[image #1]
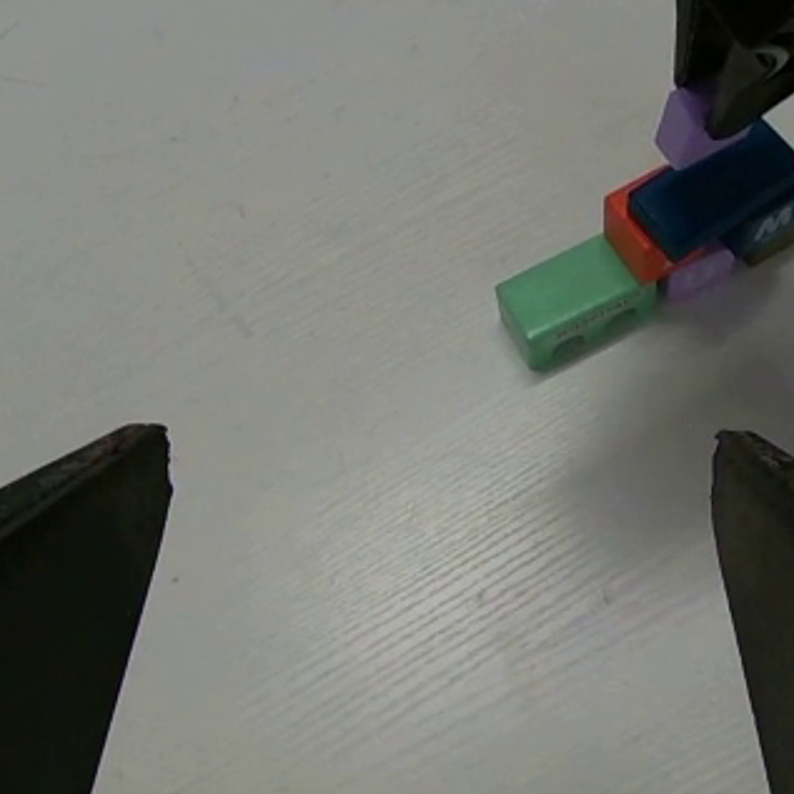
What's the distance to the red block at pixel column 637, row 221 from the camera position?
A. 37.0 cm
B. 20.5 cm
A.
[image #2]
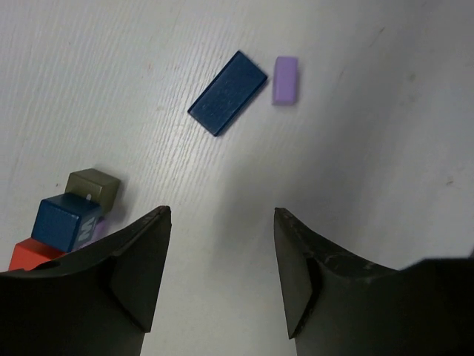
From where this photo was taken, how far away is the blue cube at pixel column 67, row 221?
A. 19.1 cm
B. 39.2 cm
A.
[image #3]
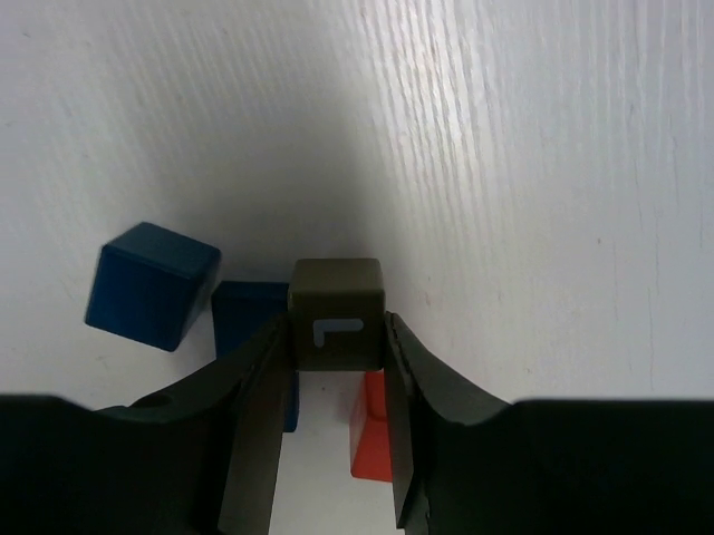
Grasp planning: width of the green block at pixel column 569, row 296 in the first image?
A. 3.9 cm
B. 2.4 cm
A.
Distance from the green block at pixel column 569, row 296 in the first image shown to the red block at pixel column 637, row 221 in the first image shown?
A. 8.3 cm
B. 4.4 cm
B.
